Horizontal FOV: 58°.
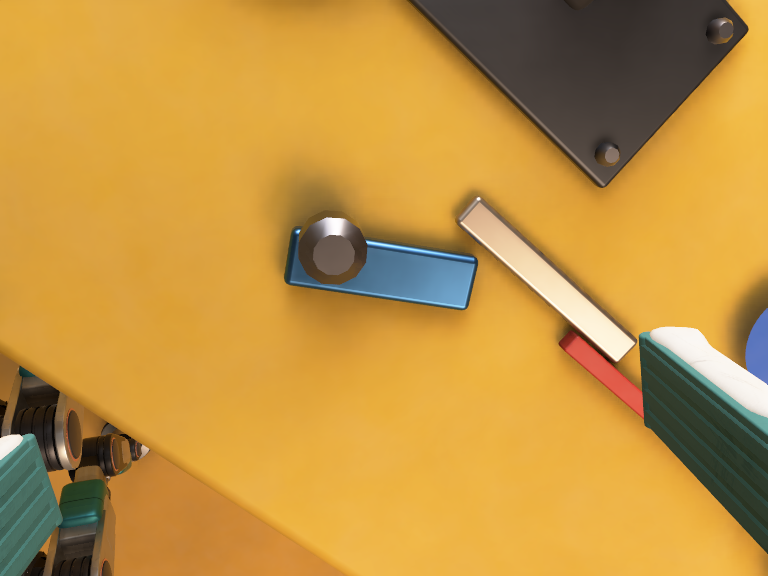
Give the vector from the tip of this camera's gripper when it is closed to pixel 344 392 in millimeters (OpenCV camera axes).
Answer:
(-19, 43, 339)

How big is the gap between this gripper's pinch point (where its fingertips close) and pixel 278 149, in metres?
0.315

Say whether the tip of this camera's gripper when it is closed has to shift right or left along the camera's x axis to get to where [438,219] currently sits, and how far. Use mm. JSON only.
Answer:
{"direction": "right", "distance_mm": 47}

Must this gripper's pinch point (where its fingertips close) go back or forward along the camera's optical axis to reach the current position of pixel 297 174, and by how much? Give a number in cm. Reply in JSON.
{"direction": "forward", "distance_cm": 29.0}

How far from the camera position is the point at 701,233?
1.663 ft

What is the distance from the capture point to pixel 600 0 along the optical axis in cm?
43.9

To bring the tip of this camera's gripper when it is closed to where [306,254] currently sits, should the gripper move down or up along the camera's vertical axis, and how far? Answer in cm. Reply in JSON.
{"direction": "up", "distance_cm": 5.4}

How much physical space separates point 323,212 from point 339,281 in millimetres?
47

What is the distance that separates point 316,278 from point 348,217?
45 mm

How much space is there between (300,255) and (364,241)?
41mm

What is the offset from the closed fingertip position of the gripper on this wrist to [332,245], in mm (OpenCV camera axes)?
(-22, -60, 255)

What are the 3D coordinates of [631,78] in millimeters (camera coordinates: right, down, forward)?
(162, -137, 456)

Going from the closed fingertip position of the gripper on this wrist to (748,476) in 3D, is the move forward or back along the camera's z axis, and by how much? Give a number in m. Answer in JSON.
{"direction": "back", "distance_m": 0.047}

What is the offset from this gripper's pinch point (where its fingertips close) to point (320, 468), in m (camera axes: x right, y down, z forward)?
(-0.038, 0.102, 0.355)

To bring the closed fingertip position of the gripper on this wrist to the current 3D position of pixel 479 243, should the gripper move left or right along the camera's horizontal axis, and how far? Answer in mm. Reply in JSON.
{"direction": "right", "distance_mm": 75}

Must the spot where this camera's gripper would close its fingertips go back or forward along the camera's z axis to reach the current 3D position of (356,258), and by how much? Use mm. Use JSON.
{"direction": "forward", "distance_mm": 261}

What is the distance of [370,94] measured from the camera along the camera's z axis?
1.476 feet

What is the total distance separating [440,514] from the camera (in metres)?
0.548

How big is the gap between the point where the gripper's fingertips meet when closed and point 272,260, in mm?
316

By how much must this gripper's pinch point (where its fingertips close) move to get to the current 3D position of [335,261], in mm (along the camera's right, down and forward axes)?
(-20, -50, 259)
